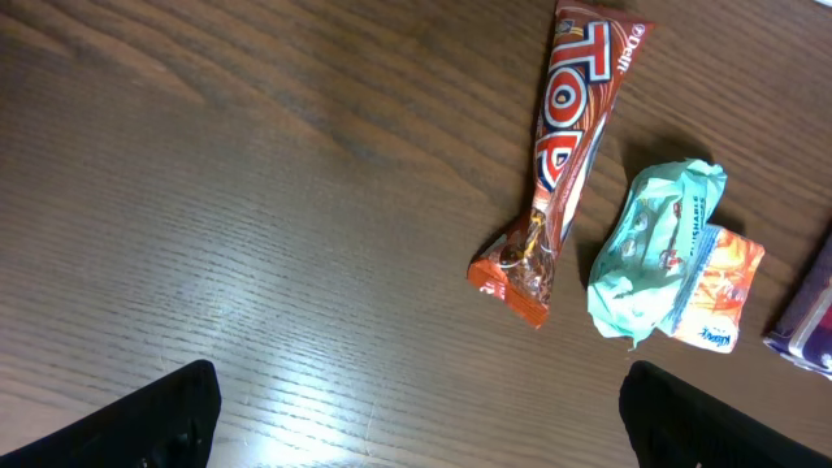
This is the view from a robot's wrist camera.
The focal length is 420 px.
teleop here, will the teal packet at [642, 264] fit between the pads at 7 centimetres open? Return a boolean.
True

